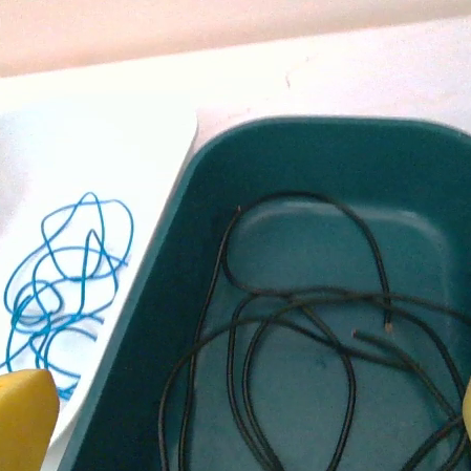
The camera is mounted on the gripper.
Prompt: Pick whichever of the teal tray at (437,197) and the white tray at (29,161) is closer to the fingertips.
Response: That's the teal tray.

